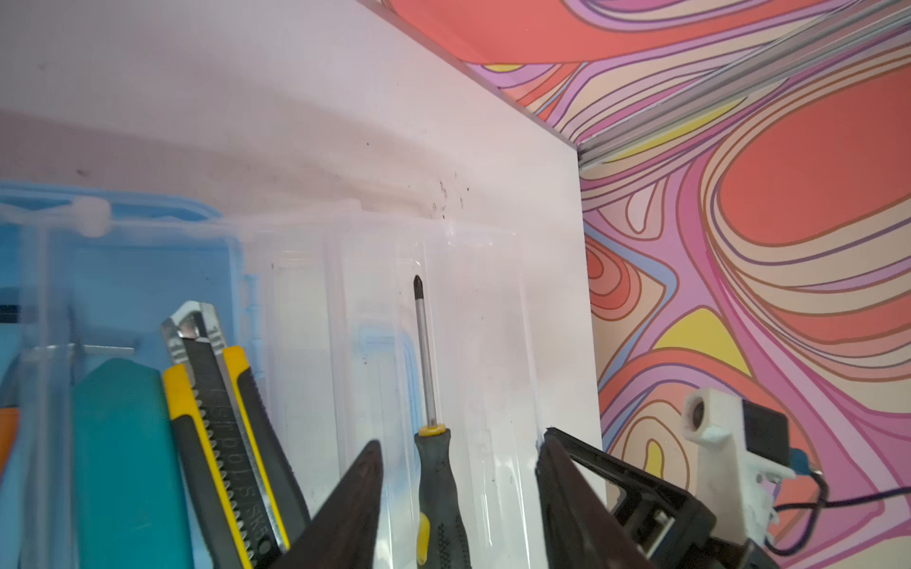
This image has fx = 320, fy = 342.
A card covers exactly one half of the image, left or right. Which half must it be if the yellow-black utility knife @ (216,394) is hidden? Left
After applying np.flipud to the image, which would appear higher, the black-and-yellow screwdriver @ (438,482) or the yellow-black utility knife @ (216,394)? The black-and-yellow screwdriver
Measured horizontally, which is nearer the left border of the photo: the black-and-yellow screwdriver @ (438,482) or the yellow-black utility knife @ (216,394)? The yellow-black utility knife
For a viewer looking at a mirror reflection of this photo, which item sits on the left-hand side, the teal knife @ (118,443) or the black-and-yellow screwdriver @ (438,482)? The black-and-yellow screwdriver
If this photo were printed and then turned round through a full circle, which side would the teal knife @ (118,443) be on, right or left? Left
